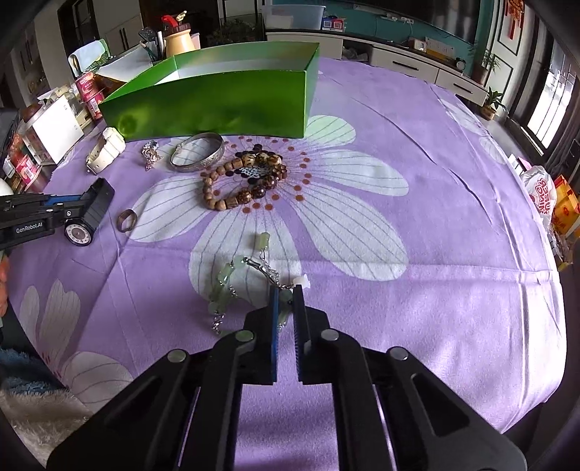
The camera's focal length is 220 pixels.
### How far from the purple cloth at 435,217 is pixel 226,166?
Around 18.6 centimeters

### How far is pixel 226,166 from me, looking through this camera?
Around 18.1 centimeters

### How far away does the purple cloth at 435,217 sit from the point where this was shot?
Around 16.0 centimeters

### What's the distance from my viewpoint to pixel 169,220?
Around 16.2 centimeters

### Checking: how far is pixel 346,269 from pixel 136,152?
Around 27.1 centimeters

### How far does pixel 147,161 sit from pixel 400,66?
Around 197.3 centimeters

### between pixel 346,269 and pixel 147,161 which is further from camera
Pixel 147,161

